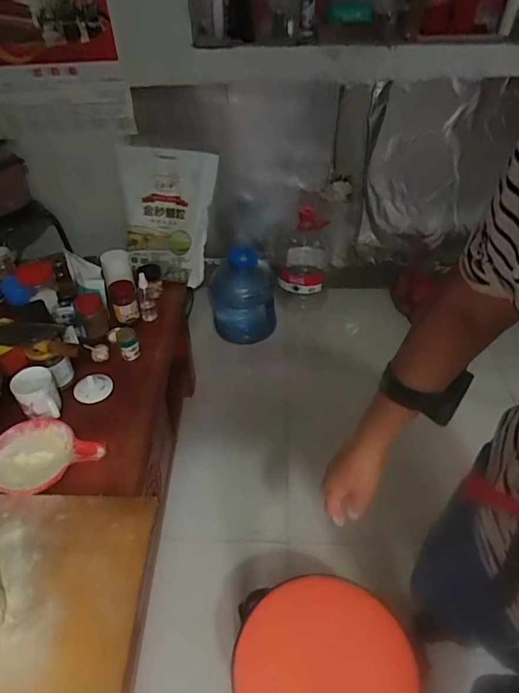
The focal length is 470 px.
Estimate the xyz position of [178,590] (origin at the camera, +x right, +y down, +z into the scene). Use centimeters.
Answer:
(-20.7, 62.3, 118.7)

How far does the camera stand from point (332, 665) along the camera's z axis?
0.709 metres

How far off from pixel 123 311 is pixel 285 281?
0.870 meters

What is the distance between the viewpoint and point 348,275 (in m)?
2.078

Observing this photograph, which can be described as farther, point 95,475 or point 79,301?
point 79,301

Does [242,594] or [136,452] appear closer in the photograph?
[136,452]

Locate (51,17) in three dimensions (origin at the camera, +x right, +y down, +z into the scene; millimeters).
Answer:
(-587, -928, 1327)

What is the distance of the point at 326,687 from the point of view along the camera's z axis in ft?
2.275

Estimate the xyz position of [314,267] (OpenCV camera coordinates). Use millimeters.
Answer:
(233, -336, 1998)

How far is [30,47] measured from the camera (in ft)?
4.766

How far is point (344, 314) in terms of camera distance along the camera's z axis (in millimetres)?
2065

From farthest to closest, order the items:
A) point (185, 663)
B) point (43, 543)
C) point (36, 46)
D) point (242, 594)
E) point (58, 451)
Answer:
point (36, 46) > point (242, 594) > point (185, 663) > point (58, 451) > point (43, 543)

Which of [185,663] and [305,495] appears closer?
[185,663]

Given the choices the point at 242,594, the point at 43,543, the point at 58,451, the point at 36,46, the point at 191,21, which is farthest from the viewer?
the point at 191,21

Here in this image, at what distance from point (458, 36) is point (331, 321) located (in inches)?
43.08

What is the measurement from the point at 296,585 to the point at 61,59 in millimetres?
1659

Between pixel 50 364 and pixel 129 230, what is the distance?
3.454ft

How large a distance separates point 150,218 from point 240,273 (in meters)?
0.478

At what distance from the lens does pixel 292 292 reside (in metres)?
1.928

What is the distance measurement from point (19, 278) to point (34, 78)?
2.567 feet

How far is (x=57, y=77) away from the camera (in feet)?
5.085

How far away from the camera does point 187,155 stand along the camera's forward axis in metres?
1.857

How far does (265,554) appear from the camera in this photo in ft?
4.268
